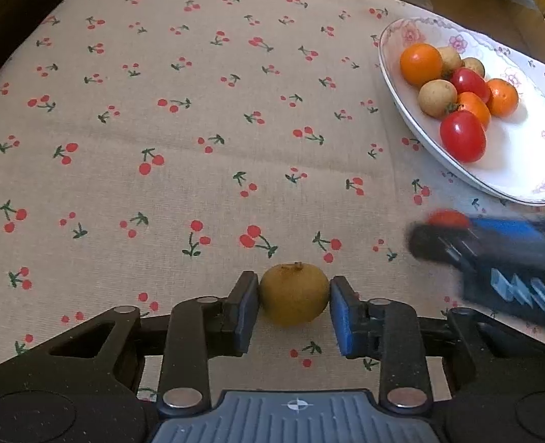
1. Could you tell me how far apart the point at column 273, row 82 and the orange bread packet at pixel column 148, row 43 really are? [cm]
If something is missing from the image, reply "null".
null
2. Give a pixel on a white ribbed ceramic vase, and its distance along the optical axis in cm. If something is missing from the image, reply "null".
null
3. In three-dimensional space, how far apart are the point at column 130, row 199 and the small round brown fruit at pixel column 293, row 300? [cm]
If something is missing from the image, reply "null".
around 9.2 cm
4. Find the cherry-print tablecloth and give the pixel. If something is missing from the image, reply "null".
column 176, row 138
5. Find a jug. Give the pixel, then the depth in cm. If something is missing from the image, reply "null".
null
